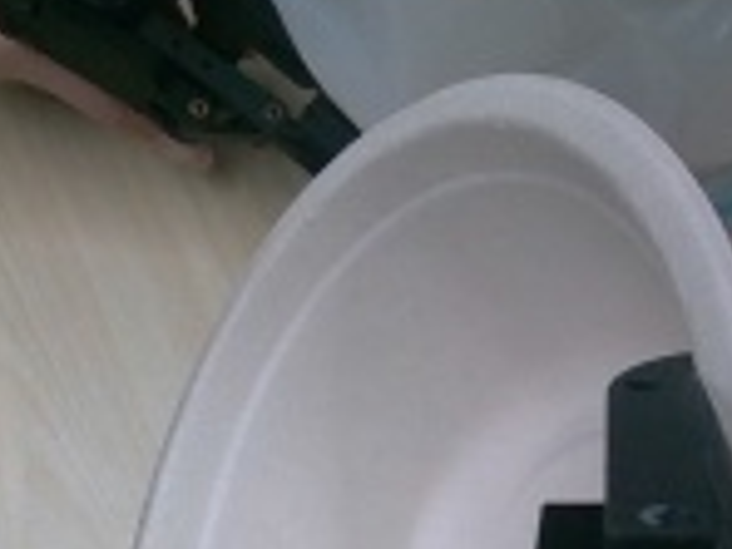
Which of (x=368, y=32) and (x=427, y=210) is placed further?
(x=368, y=32)

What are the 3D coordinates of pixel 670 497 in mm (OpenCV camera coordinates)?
(22, 16, 76)

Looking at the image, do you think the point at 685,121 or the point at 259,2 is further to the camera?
the point at 259,2

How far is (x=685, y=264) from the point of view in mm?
105

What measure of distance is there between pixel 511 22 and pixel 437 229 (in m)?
0.050

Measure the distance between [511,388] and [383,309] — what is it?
27mm

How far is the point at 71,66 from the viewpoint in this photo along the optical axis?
1.172ft

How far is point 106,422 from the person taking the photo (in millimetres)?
369

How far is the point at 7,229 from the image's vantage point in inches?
16.39

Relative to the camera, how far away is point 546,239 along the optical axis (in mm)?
174

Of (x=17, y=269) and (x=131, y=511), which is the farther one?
(x=17, y=269)

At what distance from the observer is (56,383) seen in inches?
14.95

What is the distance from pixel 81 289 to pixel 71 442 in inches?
2.25

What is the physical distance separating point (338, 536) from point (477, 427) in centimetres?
3.3

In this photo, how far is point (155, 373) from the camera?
375 mm

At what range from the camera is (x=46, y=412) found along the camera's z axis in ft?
1.231

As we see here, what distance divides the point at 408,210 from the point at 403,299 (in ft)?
0.053

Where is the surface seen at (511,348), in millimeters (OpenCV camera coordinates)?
(25, 13, 184)

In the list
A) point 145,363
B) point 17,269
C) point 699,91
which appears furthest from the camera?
point 17,269

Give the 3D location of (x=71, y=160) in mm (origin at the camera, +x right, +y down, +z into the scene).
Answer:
(-102, -40, 429)

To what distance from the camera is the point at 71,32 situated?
342 millimetres

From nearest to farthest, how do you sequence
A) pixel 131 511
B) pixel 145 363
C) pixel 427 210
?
pixel 427 210 → pixel 131 511 → pixel 145 363

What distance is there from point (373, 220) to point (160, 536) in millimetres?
69
